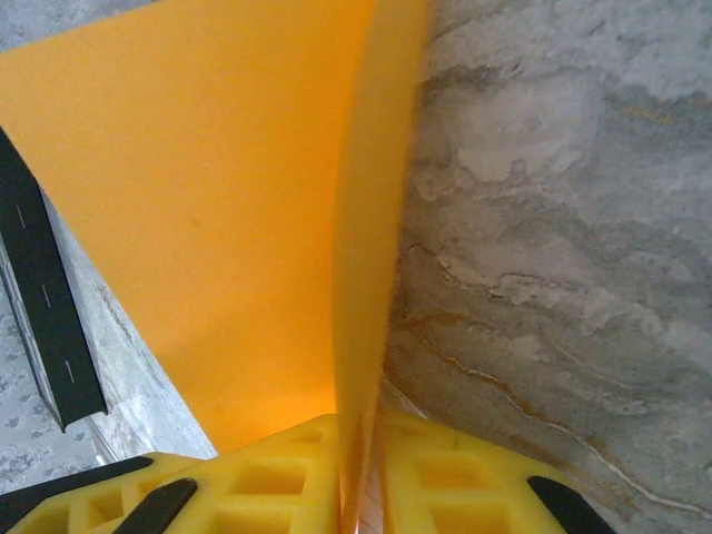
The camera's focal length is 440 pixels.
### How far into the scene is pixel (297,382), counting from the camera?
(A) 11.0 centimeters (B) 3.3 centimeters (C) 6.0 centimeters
A

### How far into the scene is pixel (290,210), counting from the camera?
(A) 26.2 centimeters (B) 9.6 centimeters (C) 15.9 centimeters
B

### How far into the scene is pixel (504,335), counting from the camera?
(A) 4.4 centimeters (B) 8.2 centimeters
B

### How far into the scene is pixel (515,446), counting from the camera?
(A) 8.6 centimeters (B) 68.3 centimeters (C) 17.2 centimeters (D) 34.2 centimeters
A

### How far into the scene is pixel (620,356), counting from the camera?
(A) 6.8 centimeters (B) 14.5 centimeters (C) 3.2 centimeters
A

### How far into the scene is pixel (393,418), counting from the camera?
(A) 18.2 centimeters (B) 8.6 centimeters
B

